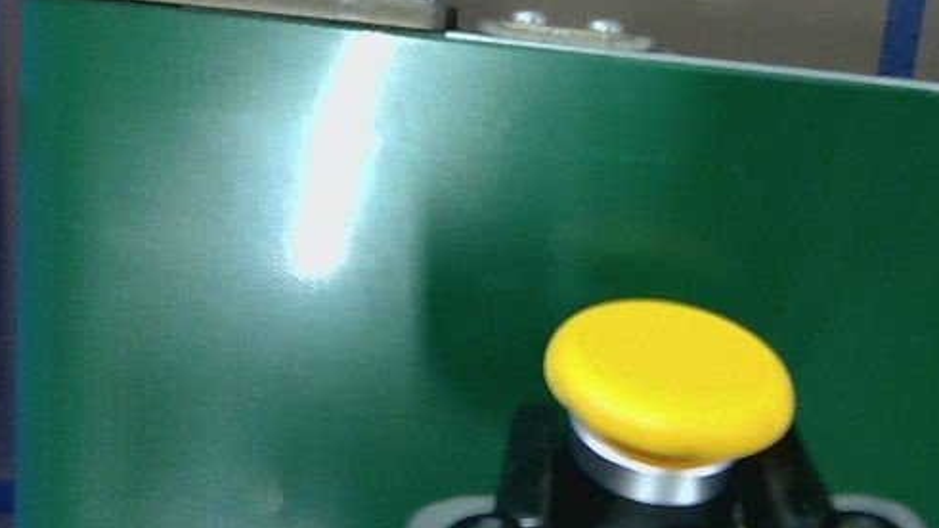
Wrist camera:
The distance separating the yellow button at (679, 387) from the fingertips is 3.2 cm.
